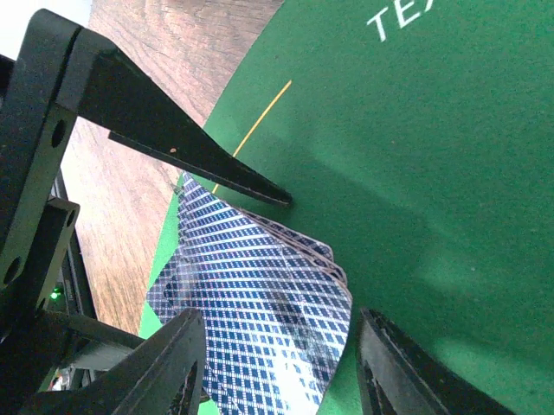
Tell me how far into the scene the spot at pixel column 291, row 264 sits, measured from the camera.
=> 0.108 meters
What's the range from the camera to the spot at pixel column 254, row 244?
=> 0.119 meters
Please determine how far apart the spot at pixel column 322, row 248 and the spot at pixel column 553, row 165 are.
=> 0.064 meters
Which is the far one, the spot at pixel column 553, row 165 or the spot at pixel column 322, row 248?
=> The spot at pixel column 322, row 248
What's the straight distance from the spot at pixel column 291, row 264 over to the spot at pixel column 254, row 244?
=> 0.018 meters
What's the z-distance of the spot at pixel column 232, row 208 from the camera?
=> 0.125 meters
What's the range from the camera to the spot at pixel column 95, row 108?
=> 0.081 meters
